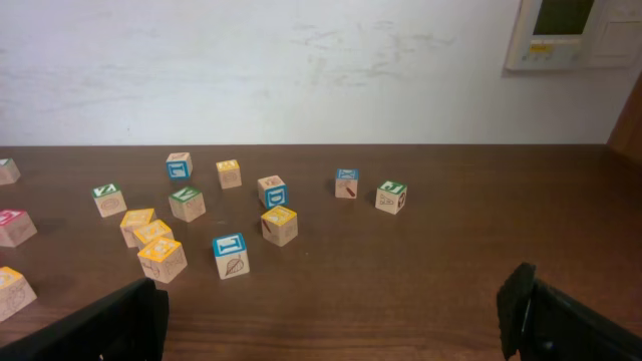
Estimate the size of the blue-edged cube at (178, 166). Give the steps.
True size ≈ 3.6 cm
Opposite edges: (167, 167), (192, 165)
Size in pixels = √((192 − 167)² + (167 − 165)²) = 25 px
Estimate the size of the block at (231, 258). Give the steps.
True size ≈ 4.1 cm
Opposite edges: (226, 235), (235, 275)
Size in pixels = √((235 − 226)² + (275 − 235)²) = 41 px
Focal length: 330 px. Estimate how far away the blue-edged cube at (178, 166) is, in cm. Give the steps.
Depth = focal length × true size / size in pixels = 330 × 3.6 / 25 = 47.5 cm
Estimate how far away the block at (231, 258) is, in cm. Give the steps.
Depth = focal length × true size / size in pixels = 330 × 4.1 / 41 = 33.0 cm
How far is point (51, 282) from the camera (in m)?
0.324
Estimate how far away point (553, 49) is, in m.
0.538
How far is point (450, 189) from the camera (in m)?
0.481
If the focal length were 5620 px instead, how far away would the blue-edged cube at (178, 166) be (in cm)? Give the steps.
Depth = focal length × true size / size in pixels = 5620 × 3.6 / 25 = 809.3 cm
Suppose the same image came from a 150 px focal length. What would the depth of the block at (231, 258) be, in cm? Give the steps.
Depth = focal length × true size / size in pixels = 150 × 4.1 / 41 = 15.0 cm
